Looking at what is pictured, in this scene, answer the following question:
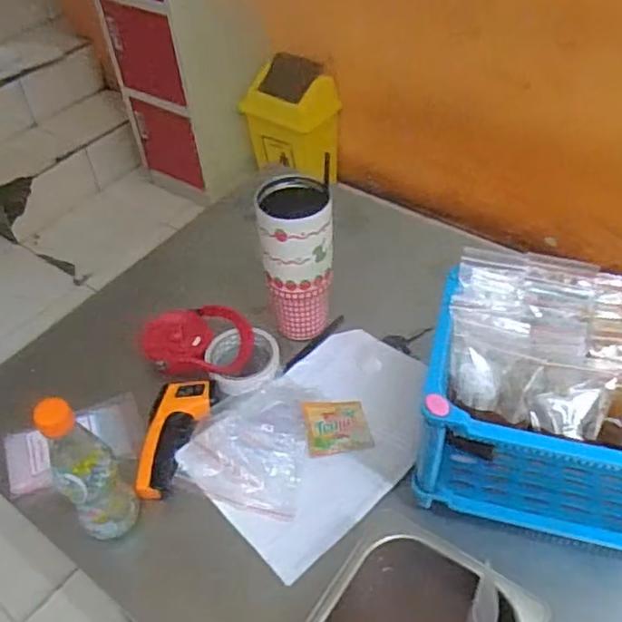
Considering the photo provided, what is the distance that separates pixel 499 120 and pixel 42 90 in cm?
172.7

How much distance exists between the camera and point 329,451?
2.399 feet

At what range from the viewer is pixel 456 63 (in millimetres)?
2205

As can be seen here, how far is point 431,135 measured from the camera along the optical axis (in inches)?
93.40

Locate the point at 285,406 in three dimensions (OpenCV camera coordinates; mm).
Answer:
(-31, 115, 756)

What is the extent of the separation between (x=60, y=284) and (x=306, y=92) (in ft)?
3.498

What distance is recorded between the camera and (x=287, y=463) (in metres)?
0.721

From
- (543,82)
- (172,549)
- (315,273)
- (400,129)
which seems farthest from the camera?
(400,129)

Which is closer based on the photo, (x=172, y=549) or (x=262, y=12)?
(x=172, y=549)

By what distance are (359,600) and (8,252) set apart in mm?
1973

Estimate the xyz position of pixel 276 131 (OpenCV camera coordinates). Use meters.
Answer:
(-0.131, -0.671, 2.361)

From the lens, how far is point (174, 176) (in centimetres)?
245.9

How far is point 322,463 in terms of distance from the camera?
72.4cm

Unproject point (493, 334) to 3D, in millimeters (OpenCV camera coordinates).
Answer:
(180, 23, 621)

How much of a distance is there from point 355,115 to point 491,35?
553mm

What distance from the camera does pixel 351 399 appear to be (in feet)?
2.582

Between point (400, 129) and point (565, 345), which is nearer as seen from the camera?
point (565, 345)

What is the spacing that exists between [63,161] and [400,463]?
6.790 ft

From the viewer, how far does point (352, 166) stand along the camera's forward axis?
248.7 cm

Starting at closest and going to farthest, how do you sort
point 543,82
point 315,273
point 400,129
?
point 315,273 < point 543,82 < point 400,129

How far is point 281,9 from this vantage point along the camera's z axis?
7.220 feet

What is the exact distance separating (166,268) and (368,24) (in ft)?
5.199
